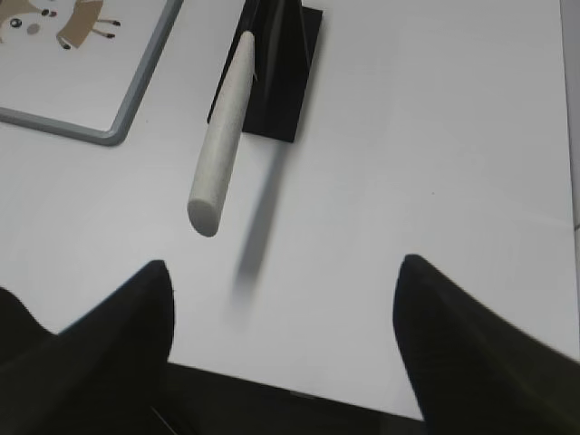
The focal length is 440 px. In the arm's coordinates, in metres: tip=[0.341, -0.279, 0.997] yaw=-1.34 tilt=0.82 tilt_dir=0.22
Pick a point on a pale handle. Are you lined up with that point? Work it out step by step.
Pale handle: pixel (216, 160)
Going straight down, the gripper lands at: (281, 350)
Offset right in the image ≈ -0.036 m
Offset up in the image ≈ 0.092 m
Image right, in the arm's axes = (cos(yaw), sin(yaw)) = (cos(-1.34), sin(-1.34)) = (0.229, -0.973)
Image up, in the arm's axes = (-sin(yaw), cos(yaw)) = (0.973, 0.229)
Move = offset right × image right + offset up × image up = -0.036 × (0.229, -0.973) + 0.092 × (0.973, 0.229) = (0.081, 0.056) m
Target = tip + move = (0.341, -0.279) + (0.081, 0.056) = (0.422, -0.223) m
Distance to move = √(0.081² + 0.056²) = 0.098 m
Lined up (within 0.02 m)? 0.098 ≥ 0.02, so no
